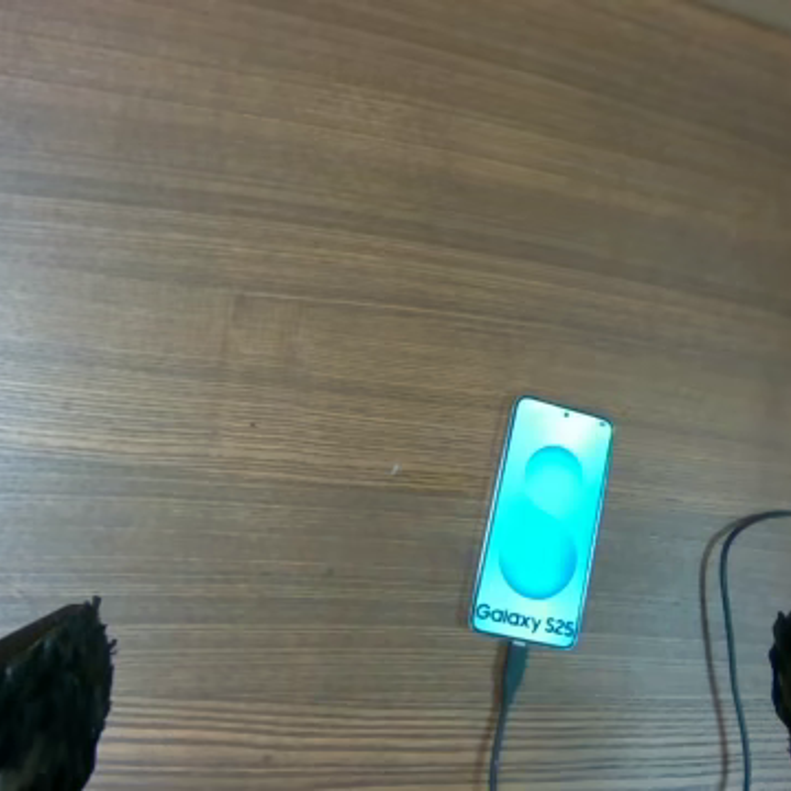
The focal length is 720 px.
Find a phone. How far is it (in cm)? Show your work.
Location: (554, 469)
Opposite edges: (521, 638), (566, 408)
Size in pixels = sqrt((566 - 521)^2 + (638 - 408)^2) = 234 px
Physical size ≈ 14.4 cm
Depth = focal length * physical size / size in pixels = 720 * 14.4 / 234 = 44.3 cm
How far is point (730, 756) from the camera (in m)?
0.46
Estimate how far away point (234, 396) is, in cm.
40.4
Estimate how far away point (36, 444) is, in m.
0.37
